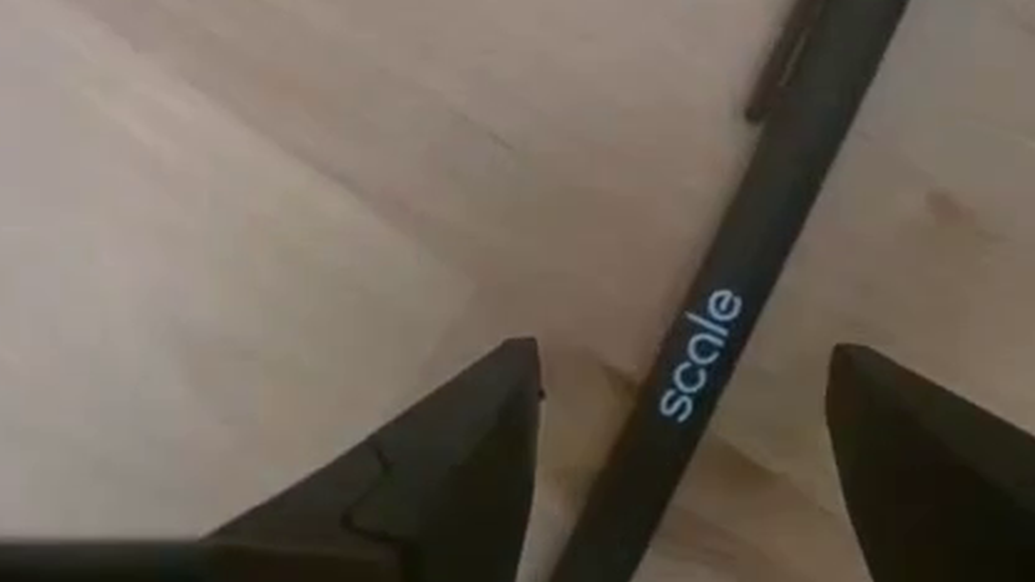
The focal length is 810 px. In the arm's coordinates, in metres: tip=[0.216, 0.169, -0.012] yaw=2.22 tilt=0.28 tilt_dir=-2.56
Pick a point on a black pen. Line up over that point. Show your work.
Black pen: pixel (779, 190)
Spot straight below the gripper: (690, 372)
Error right in the picture ≈ 0.011 m
Error up in the picture ≈ 0.024 m
Picture right, in the arm's axes = (cos(yaw), sin(yaw)) = (cos(2.22), sin(2.22)) = (-0.605, 0.797)
Picture up, in the arm's axes = (-sin(yaw), cos(yaw)) = (-0.797, -0.605)
Move = error right × picture right + error up × picture up = 0.011 × (-0.605, 0.797) + 0.024 × (-0.797, -0.605) = (-0.026, -0.006) m
New position = tip + move = (0.216, 0.169) + (-0.026, -0.006) = (0.190, 0.163) m
Length of the move = √((-0.026)² + (-0.006)²) = 0.027 m
Already lined up (within 0.02 m)? 0.027 ≥ 0.02, so no
